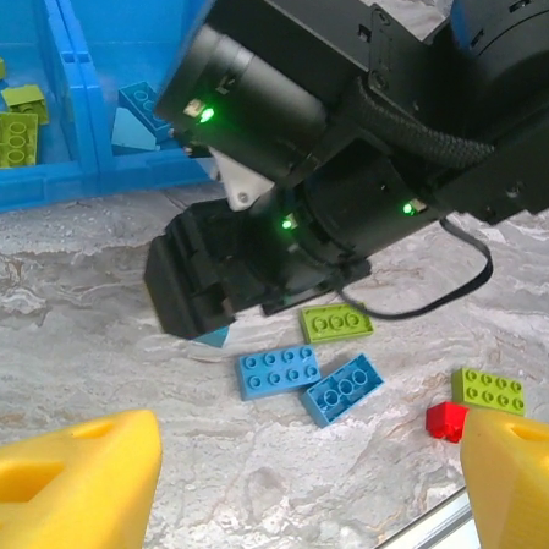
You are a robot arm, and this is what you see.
To line up with the lime green brick seen at (17, 127), the gripper must shift left.
The lime green brick seen at (17, 127) is at a depth of 42.0 cm.
